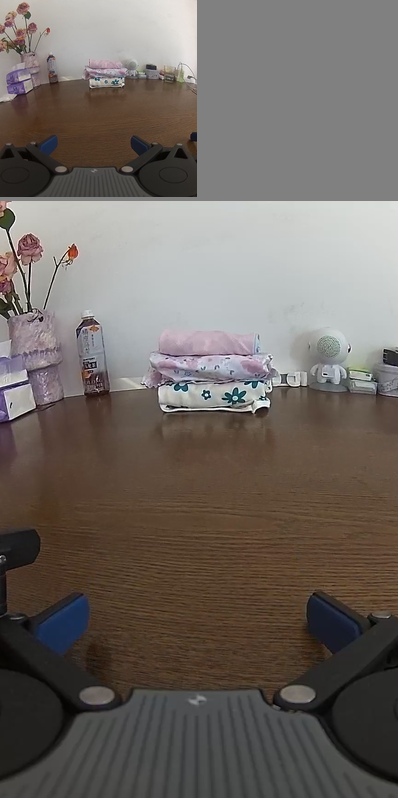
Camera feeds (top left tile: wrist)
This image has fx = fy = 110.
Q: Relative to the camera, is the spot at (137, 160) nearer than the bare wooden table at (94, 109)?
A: yes
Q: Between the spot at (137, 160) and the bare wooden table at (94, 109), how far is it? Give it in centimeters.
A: Around 26 cm.
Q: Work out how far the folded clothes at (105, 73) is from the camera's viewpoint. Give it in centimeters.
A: Its depth is about 49 cm.
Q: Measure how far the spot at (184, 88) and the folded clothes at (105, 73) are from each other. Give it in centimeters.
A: Around 46 cm, point to point.
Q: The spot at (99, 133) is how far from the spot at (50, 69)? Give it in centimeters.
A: About 61 cm.
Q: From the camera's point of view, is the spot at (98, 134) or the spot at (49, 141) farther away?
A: That would be the spot at (98, 134).
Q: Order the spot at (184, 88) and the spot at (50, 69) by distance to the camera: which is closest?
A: the spot at (184, 88)
